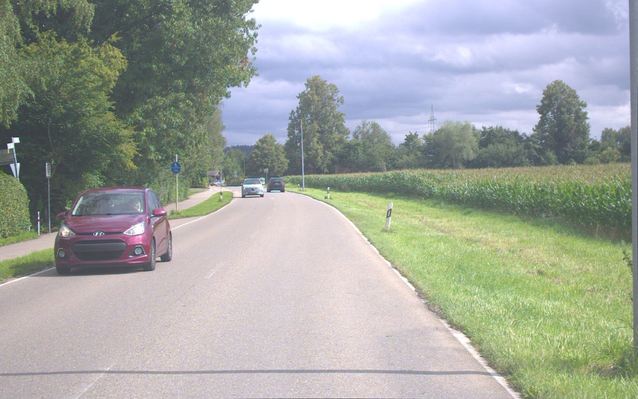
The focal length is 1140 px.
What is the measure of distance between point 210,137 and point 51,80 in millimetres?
25270

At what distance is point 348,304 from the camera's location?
1404 centimetres

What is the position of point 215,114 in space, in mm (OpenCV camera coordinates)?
(-5933, -4703, 66931)

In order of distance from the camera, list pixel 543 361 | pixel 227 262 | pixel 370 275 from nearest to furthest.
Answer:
pixel 543 361 < pixel 370 275 < pixel 227 262

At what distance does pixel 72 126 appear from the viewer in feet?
159

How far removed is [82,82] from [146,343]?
123ft

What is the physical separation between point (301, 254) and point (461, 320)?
38.0 feet

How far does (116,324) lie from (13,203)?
28.3 m

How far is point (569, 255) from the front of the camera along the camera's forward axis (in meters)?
23.7

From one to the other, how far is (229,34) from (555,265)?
4108 cm

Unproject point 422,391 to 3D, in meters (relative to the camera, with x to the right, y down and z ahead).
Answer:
(0.77, 1.42, 8.28)

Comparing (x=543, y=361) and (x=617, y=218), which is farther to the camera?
(x=617, y=218)

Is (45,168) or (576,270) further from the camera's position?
(45,168)

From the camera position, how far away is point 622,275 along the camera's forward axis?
19373 millimetres

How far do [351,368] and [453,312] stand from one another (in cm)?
386

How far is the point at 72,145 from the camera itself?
160ft

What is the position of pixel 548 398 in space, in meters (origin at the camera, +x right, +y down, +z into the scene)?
(1.57, 1.36, 7.71)

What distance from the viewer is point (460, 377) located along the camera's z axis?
882cm

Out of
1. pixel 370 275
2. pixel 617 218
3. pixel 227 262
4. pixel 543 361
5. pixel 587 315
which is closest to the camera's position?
pixel 543 361

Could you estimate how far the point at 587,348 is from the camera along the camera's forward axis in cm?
1030

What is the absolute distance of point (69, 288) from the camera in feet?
55.6

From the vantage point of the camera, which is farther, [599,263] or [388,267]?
[599,263]

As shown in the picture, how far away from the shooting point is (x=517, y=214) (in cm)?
4172
